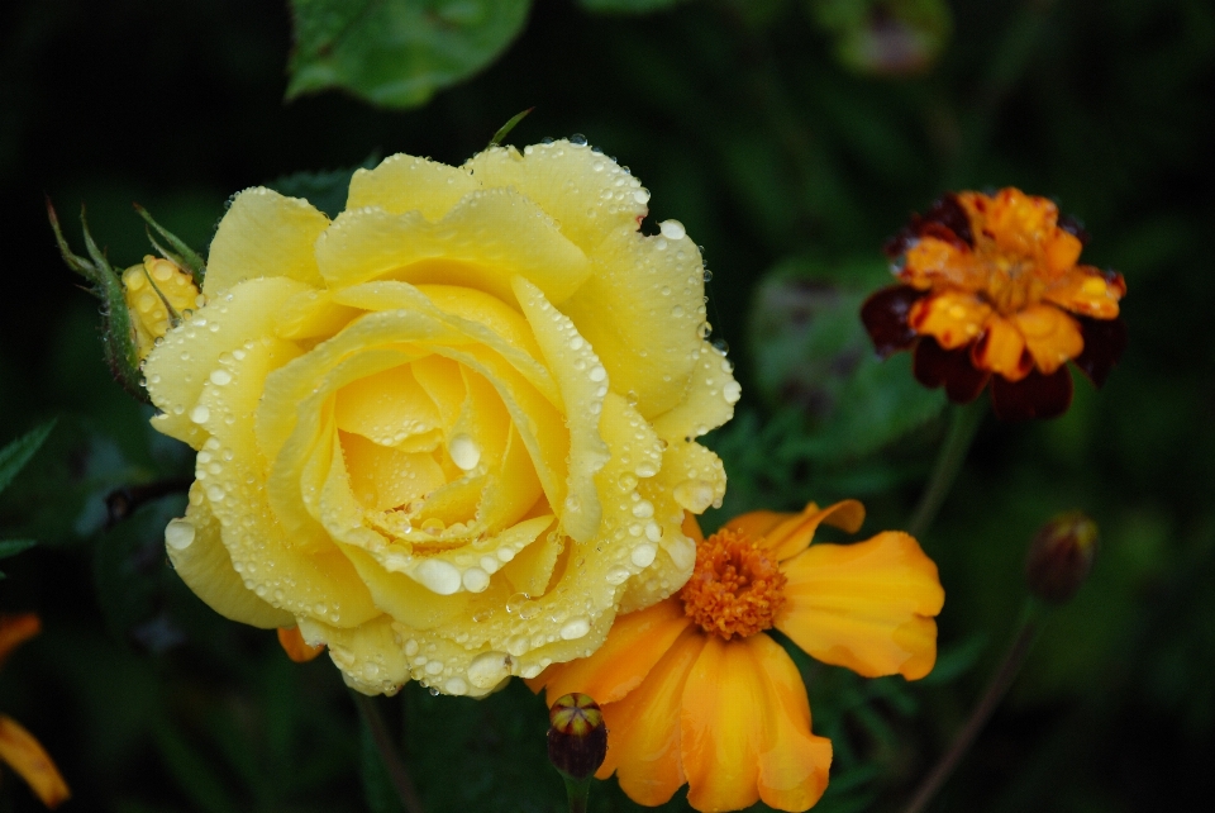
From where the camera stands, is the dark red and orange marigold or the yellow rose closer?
The yellow rose
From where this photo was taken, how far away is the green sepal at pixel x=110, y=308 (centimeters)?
20.6cm
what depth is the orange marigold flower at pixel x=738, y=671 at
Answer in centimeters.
21.5cm
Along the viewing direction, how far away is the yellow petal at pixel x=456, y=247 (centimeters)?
19.7cm
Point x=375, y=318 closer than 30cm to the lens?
Yes
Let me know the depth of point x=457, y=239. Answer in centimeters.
19.6cm
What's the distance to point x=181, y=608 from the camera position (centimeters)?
25.4cm
